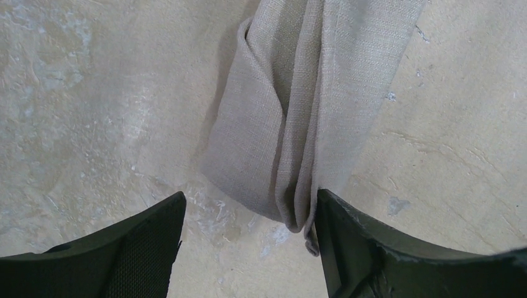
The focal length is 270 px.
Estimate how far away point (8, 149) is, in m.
0.160
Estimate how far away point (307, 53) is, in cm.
13.0
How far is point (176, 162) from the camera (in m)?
0.174
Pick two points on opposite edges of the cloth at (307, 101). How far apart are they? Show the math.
Real span ≈ 8.1 cm
Opposite edges: (230, 69), (369, 127)
Apparent span = √((369 - 230)² + (127 - 69)²) = 151 px
